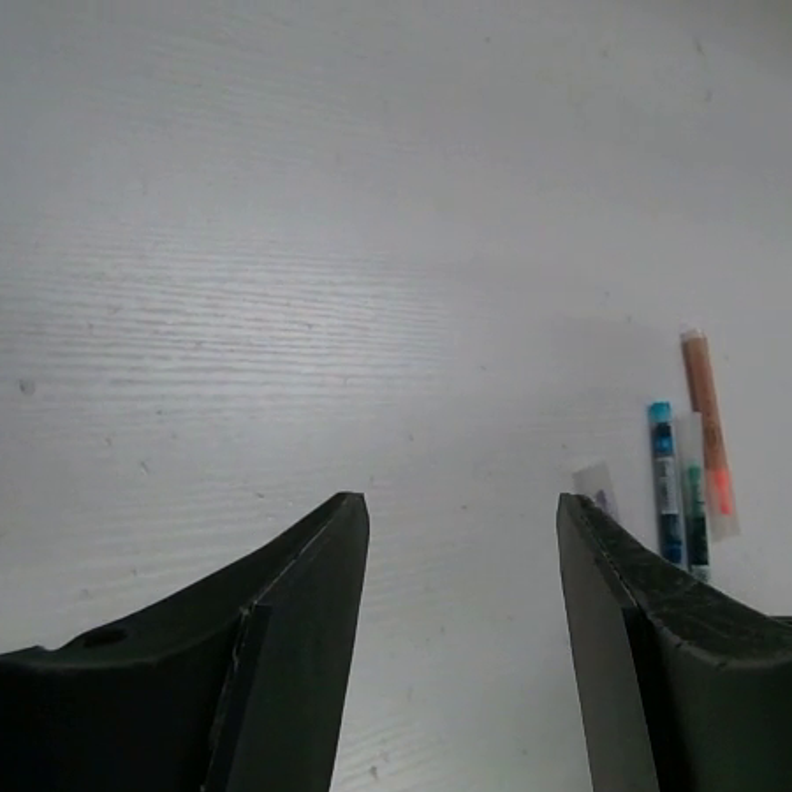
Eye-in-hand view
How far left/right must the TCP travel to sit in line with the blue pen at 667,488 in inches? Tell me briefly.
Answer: It's 4.0 inches to the right.
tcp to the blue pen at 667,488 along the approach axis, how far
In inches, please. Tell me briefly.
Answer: 4.8 inches or so.
